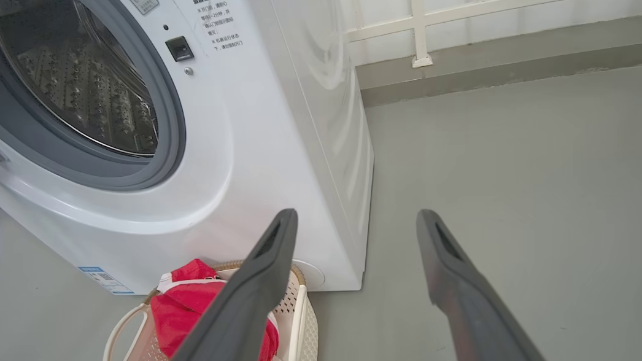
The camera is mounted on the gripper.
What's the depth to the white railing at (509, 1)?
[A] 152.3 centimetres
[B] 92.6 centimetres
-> B
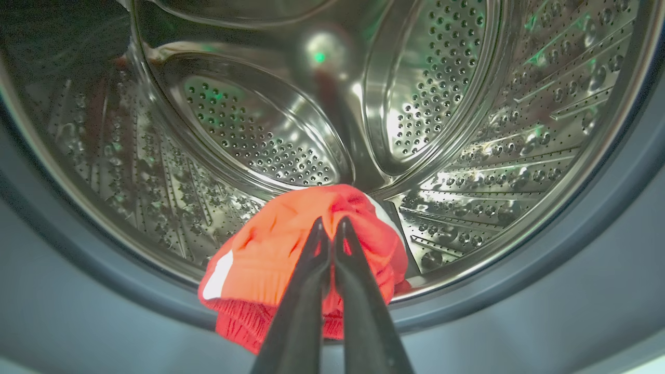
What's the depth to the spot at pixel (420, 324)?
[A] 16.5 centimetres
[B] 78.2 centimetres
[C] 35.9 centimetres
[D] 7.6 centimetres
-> A
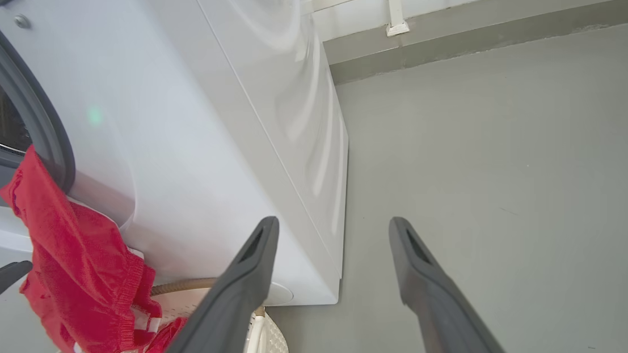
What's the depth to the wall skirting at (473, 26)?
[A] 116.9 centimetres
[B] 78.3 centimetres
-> B
